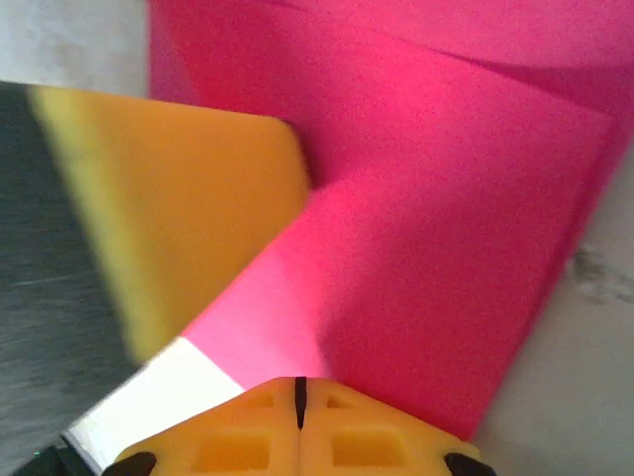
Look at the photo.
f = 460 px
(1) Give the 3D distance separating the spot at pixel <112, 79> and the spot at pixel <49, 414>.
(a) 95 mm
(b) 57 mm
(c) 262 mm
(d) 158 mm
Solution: a
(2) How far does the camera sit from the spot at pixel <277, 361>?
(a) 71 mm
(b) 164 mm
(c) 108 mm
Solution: c
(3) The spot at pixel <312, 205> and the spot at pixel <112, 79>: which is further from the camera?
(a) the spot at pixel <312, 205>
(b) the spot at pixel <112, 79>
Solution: b
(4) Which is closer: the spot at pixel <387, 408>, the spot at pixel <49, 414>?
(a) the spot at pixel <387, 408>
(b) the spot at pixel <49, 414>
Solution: b
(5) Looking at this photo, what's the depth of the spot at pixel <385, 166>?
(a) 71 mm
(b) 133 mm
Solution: a
